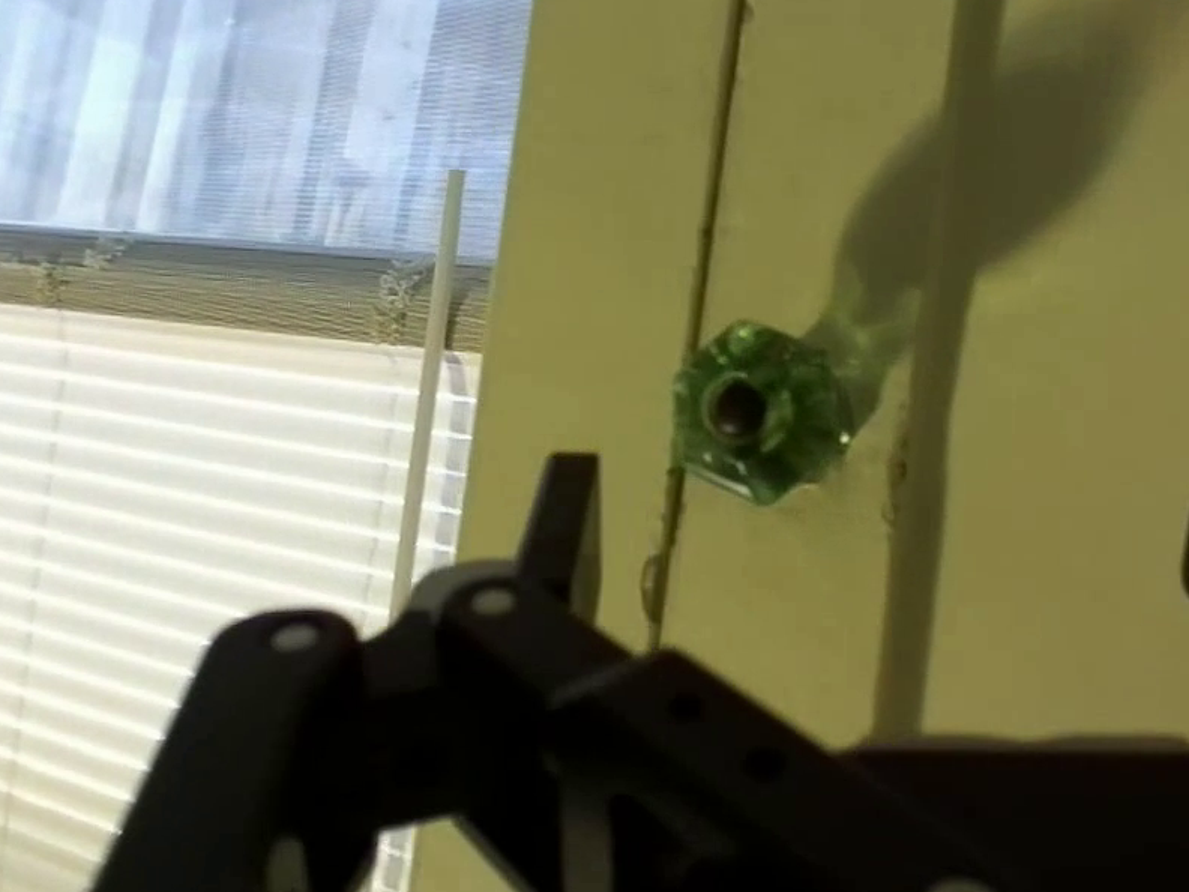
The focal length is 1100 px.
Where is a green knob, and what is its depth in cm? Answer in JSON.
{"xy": [766, 416], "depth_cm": 17.1}
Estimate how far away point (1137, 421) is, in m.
0.181
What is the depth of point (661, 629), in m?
0.204
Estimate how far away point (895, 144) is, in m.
0.198
